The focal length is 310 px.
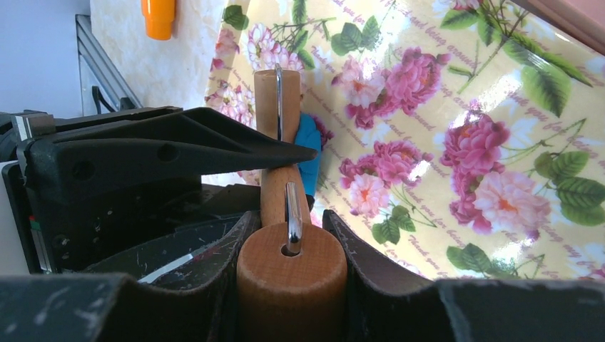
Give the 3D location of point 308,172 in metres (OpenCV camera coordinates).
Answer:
(0.004, -0.001, 0.216)

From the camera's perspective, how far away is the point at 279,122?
0.189m

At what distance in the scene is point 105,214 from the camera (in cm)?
14.0

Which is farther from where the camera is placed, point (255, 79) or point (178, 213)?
point (255, 79)

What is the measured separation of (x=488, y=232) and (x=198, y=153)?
0.157 m

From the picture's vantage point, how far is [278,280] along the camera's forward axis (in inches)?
2.71

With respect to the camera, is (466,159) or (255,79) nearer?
(466,159)

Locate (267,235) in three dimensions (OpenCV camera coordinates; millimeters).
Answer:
(-11, 20, 101)

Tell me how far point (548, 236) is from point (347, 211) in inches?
4.69

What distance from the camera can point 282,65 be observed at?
237mm

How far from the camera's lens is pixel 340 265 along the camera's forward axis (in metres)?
0.083

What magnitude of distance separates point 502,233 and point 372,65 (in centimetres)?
11.8

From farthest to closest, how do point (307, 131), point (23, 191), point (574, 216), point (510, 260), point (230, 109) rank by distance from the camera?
point (230, 109) → point (307, 131) → point (510, 260) → point (574, 216) → point (23, 191)

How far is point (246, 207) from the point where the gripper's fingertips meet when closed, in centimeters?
3.8

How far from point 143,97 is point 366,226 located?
0.380m

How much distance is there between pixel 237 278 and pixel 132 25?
45.2 cm

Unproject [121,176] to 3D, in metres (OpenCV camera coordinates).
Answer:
(-0.074, 0.001, 0.124)

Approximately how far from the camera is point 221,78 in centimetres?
28.8

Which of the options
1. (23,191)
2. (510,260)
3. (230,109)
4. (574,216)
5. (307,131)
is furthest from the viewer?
(230,109)

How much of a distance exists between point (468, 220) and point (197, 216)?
149mm

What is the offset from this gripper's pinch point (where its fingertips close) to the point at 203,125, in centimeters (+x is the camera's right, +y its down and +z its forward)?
(-5.5, -4.8, 3.3)

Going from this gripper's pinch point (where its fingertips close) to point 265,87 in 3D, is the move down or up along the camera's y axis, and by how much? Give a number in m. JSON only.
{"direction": "up", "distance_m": 0.071}

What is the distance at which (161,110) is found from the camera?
0.178 meters

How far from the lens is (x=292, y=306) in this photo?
0.070 metres

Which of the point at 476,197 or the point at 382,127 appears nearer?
the point at 476,197

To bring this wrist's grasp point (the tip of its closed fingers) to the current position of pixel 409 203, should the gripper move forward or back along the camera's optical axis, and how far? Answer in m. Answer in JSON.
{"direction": "forward", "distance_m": 0.045}

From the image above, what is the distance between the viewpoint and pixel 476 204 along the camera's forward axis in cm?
16.7
